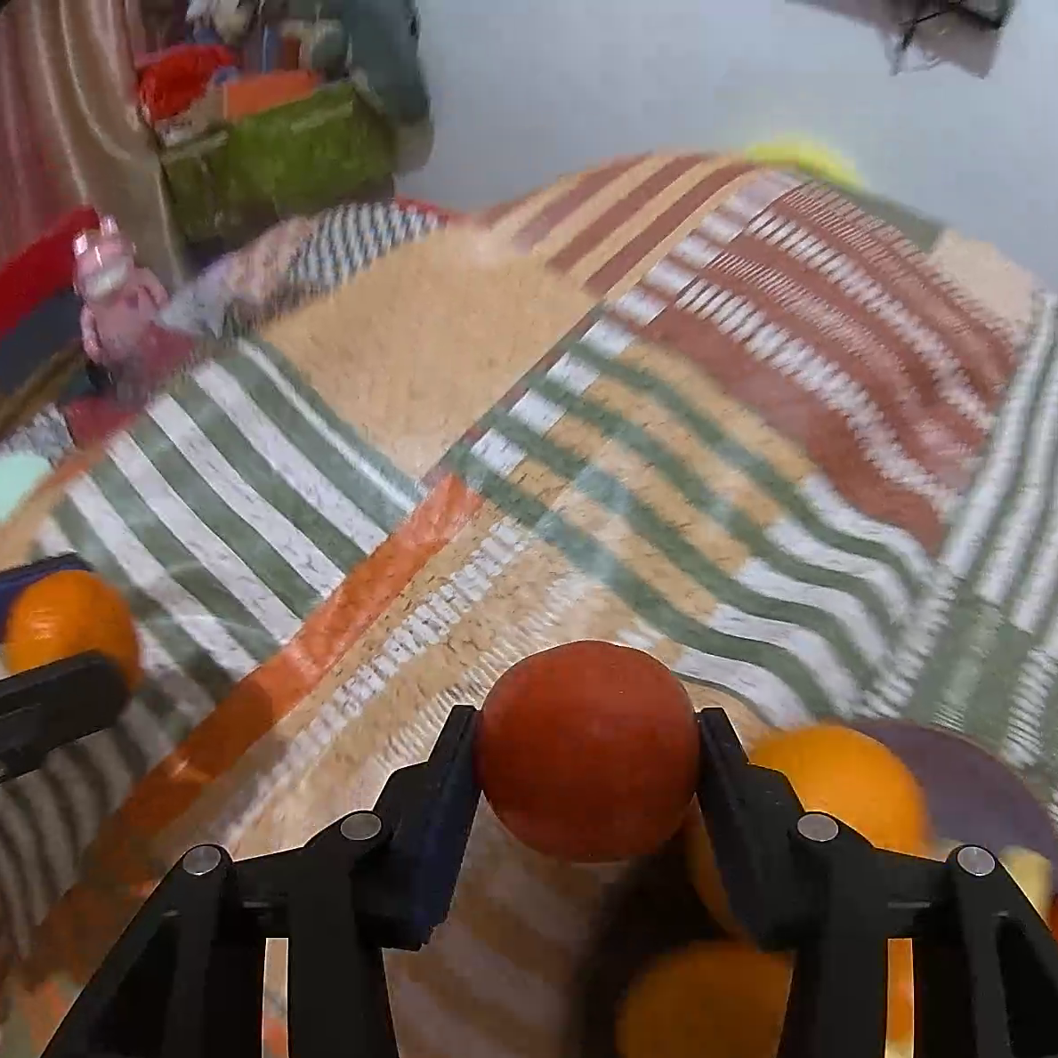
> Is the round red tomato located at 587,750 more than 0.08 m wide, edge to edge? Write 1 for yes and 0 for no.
0
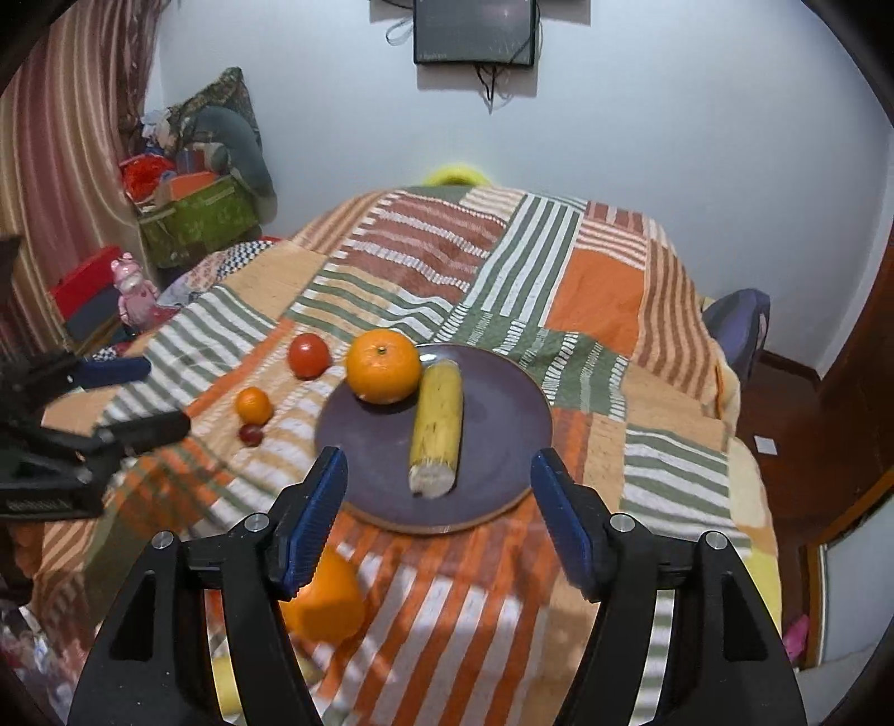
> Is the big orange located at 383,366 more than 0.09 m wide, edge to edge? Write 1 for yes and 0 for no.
0
